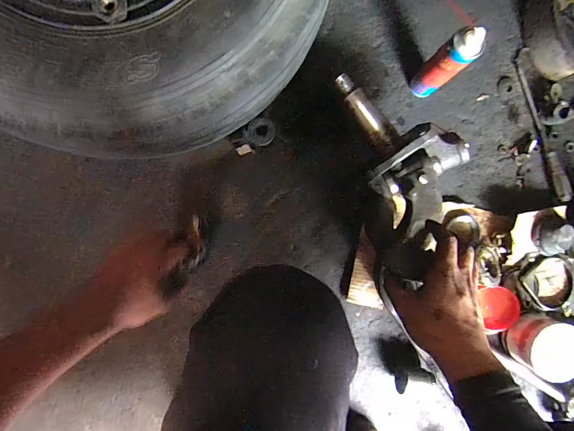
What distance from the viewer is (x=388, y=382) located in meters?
0.659

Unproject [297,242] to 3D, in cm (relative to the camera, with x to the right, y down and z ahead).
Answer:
(2.1, 5.6, 66.3)

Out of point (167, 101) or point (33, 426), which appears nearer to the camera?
point (167, 101)

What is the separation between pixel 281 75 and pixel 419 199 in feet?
1.001

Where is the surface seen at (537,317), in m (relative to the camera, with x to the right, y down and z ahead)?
(0.507, 0.206, 0.651)

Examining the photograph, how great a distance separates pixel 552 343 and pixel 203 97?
75.7cm

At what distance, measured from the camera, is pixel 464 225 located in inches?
25.08

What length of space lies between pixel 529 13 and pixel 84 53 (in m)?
0.793

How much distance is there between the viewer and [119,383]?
0.634 metres

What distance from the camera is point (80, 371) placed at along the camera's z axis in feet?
2.008

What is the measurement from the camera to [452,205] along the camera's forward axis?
66.3cm

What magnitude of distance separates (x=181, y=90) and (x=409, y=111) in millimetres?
458

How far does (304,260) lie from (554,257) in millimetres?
526

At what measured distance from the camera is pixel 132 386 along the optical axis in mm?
640

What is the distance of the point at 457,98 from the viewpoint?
2.185ft

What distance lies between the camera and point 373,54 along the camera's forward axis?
2.176ft

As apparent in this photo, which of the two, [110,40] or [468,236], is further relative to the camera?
[468,236]

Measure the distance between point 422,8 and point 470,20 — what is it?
9.7 centimetres

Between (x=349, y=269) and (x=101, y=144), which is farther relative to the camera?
(x=349, y=269)

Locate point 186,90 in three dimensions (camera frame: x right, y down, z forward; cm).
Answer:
(-14.2, -17.6, 45.6)

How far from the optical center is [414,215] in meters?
0.557
